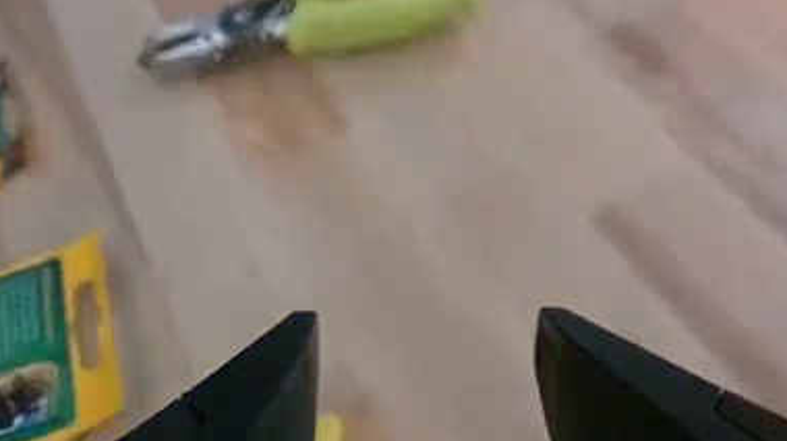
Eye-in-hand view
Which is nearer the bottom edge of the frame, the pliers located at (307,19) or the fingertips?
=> the fingertips
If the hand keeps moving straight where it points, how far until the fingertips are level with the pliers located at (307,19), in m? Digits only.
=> 0.179
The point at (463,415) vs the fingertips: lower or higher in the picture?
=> lower
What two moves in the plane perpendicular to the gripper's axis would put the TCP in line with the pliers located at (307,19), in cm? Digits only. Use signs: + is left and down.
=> [3.8, -4.0]
